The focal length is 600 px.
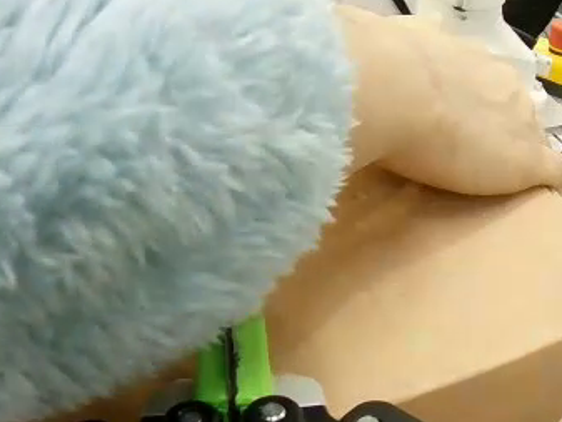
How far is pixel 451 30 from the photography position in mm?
688

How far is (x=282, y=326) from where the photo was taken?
0.183 metres

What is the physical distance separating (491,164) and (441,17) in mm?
528

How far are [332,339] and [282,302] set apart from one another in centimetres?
2.1

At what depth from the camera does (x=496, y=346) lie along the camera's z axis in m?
0.177

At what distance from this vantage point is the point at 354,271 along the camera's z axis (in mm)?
201

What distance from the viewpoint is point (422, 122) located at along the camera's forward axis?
19.4 centimetres

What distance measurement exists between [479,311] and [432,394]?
0.114 ft

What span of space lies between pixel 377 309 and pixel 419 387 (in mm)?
31

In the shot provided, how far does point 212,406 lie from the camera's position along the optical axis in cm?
10.9

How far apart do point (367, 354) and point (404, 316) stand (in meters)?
0.020

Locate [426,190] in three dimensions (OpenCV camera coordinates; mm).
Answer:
(58, -7, 235)

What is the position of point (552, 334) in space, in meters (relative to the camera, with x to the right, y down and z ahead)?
(0.089, 0.040, 0.181)

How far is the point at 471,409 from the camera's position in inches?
7.39

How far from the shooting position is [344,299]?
0.191m

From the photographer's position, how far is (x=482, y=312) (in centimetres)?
18.8

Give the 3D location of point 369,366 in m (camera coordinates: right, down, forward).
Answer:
(0.027, 0.045, 0.172)
